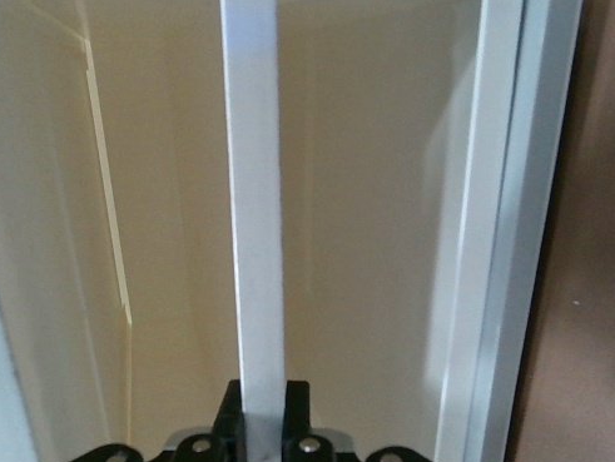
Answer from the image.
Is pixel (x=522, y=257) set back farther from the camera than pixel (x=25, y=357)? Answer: Yes
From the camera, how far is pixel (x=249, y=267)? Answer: Approximately 4.6 inches
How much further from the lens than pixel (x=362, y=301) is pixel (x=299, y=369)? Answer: Approximately 3.4 inches
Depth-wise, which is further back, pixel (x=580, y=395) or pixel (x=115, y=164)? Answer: Pixel (x=115, y=164)
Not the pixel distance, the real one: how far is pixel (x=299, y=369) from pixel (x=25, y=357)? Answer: Approximately 9.4 inches
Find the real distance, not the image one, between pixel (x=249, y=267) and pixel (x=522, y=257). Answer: Approximately 3.4 inches
